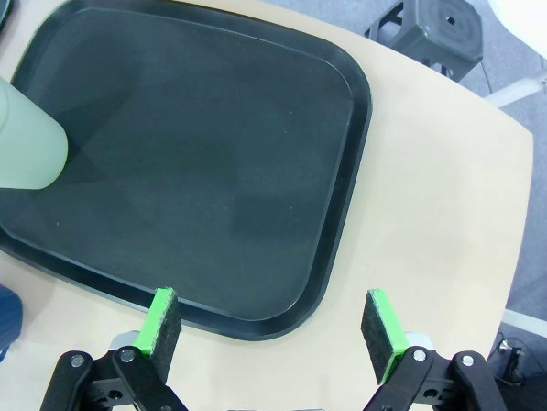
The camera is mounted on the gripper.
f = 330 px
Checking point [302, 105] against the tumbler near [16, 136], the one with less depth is the tumbler near [16, 136].
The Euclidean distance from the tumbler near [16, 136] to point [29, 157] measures 2.9 centimeters.
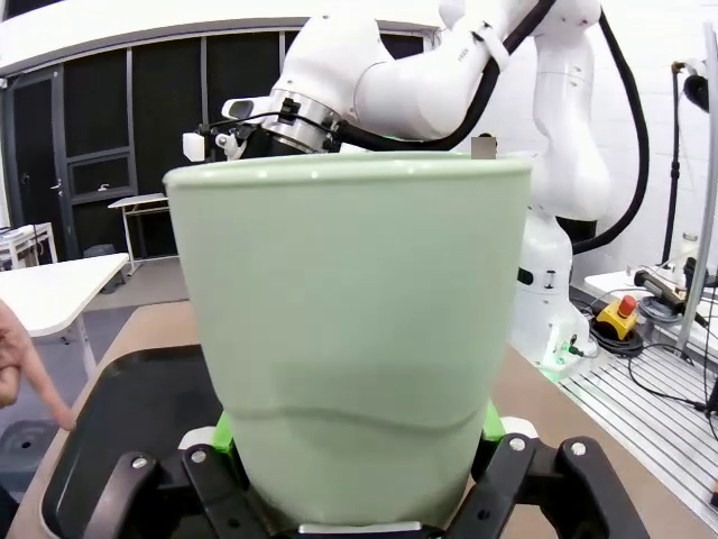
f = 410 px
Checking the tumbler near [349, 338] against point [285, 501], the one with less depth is the tumbler near [349, 338].
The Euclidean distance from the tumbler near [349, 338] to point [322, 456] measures 3.0 centimeters.
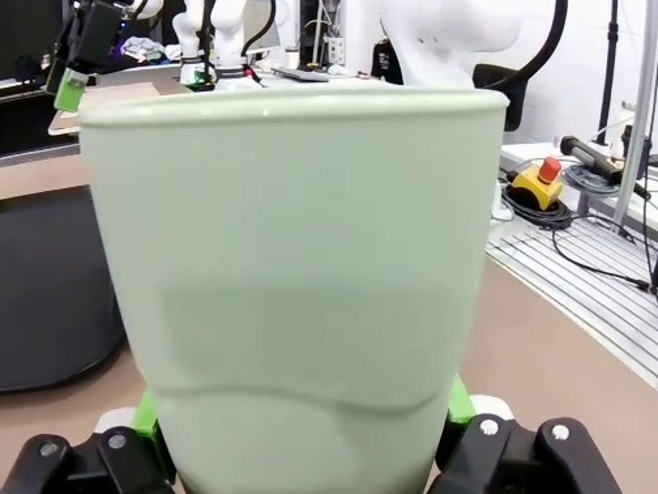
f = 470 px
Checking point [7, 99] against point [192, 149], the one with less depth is point [192, 149].
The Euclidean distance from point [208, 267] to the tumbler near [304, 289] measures 1.4 centimeters.
